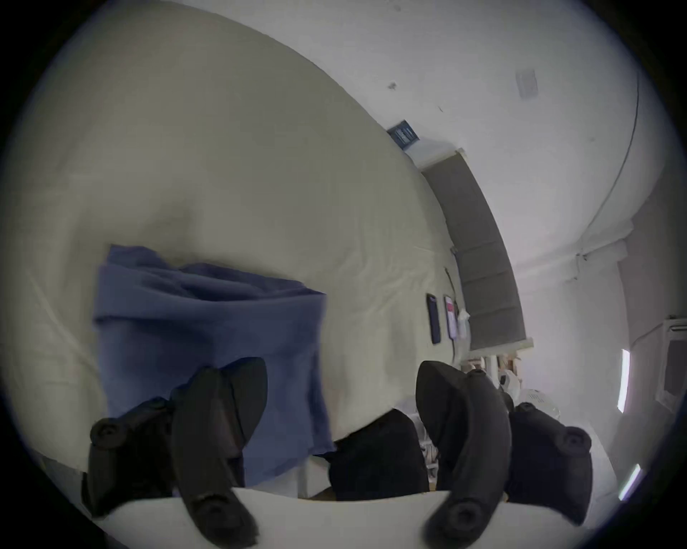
Prompt: is point (388, 278) further away than 90 cm from cam
(1) Yes
(2) No
Response: (2) No

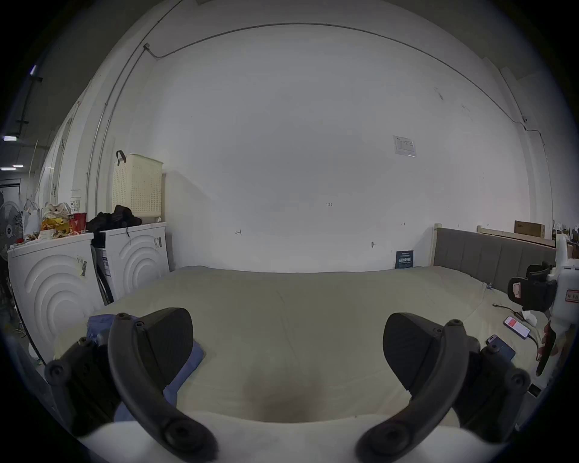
Prompt: is point (138, 224) further away than 60 cm from cam
(1) No
(2) Yes
Response: (2) Yes

